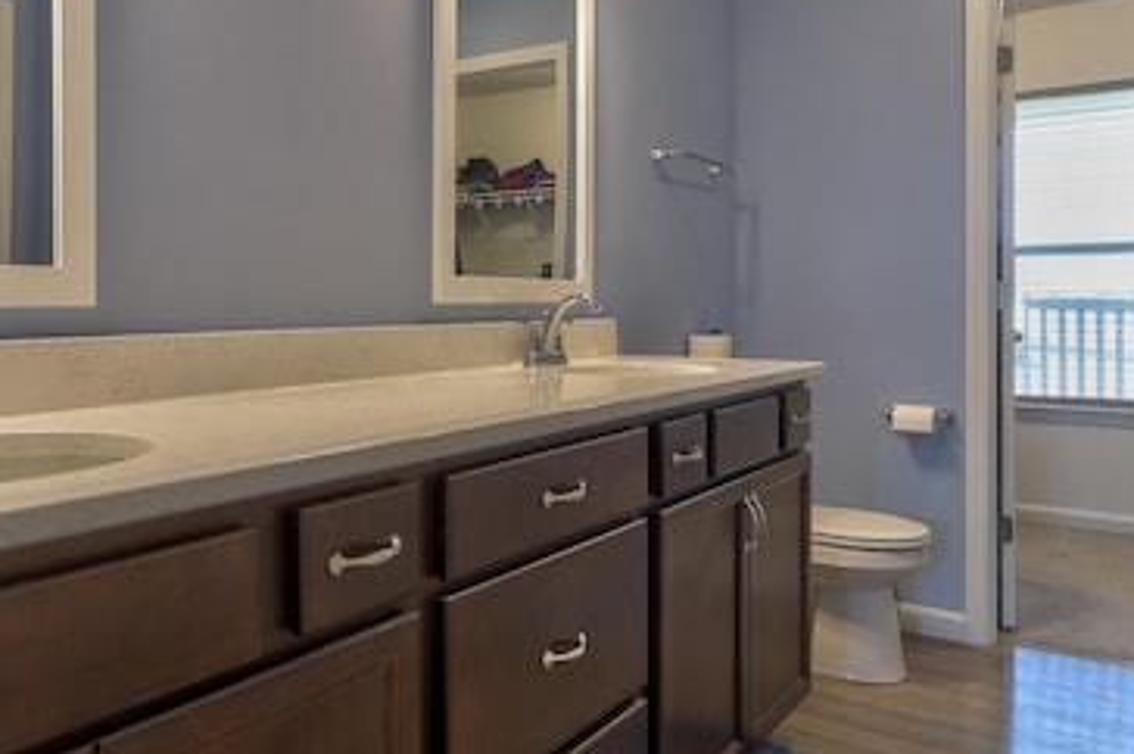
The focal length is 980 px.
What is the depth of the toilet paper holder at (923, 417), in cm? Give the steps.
Endpoints: (885, 419), (953, 419)
Real span ~ 20.6 cm
Apparent span = 953 - 885 = 68 px
Distance = focal length * real span / apparent span = 980 * 20.6 / 68 = 296.9 cm
